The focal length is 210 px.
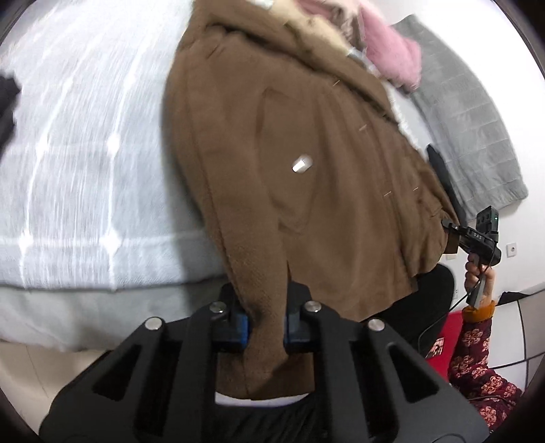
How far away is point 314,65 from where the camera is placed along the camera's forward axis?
26.9cm

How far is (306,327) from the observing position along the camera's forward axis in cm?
7.5

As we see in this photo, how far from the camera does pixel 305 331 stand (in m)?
0.073

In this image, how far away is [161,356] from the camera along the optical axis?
58 mm

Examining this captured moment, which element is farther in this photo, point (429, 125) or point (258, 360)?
point (429, 125)

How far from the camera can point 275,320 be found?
8.0 cm

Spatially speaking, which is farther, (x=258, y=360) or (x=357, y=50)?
(x=357, y=50)

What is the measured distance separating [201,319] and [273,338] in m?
0.031

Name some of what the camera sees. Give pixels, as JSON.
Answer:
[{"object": "pink garment", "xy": [391, 55]}, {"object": "patterned sleeve", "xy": [477, 361]}, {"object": "pale blue checked bedspread", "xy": [85, 170]}, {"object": "brown coat", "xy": [306, 163]}, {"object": "grey quilted blanket", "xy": [469, 136]}]

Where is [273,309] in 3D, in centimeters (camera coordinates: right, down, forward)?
(0.3, 3.8, 8.3)

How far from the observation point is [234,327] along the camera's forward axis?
0.247 feet

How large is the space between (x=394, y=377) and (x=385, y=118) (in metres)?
0.486

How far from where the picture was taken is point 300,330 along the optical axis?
7.4 cm

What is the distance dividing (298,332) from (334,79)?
0.377 m

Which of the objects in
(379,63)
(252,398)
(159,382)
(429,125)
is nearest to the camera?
(159,382)

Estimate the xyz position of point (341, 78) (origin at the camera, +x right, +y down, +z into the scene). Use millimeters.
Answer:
(138, -254, 295)

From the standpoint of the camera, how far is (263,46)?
22.3 centimetres

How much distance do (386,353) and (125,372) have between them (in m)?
0.092
